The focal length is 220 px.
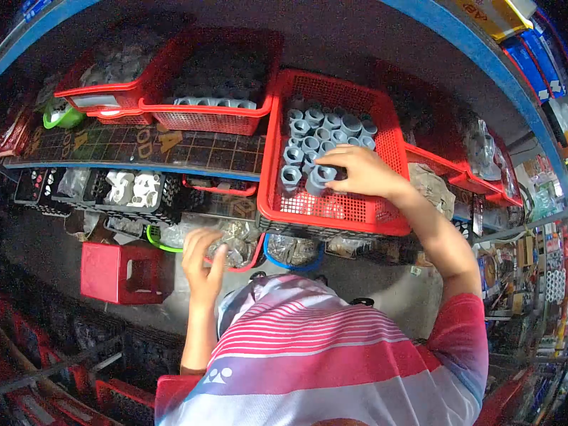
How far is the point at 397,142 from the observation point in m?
0.40

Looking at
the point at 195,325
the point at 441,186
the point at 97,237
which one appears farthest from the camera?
the point at 97,237

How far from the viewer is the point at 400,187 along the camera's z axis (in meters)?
0.28

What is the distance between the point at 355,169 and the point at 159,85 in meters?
0.47

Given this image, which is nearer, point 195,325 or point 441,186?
point 195,325

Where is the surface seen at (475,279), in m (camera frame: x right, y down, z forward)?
(0.326, 0.109, 0.250)

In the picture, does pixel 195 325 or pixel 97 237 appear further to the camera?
pixel 97 237

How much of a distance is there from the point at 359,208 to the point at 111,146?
0.63 m

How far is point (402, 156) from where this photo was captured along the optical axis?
1.259 feet

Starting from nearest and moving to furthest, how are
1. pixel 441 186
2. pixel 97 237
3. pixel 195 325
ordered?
1. pixel 195 325
2. pixel 441 186
3. pixel 97 237

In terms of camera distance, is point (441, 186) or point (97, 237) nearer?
point (441, 186)

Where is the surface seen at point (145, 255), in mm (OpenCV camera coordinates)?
(-761, 227, 1008)

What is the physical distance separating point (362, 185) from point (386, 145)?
0.646 feet

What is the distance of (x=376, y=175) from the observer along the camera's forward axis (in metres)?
0.29

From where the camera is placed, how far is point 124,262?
2.613 ft

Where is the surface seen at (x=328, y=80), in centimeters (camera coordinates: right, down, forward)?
(10.2, -30.5, 42.7)

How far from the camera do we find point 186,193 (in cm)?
79.6

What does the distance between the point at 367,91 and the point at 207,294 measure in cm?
53.0

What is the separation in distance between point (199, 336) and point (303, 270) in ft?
3.21

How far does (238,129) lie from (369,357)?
1.537 ft

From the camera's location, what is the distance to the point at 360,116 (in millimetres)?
435

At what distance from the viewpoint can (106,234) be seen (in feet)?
3.53

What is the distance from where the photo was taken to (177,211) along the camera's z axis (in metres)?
0.77
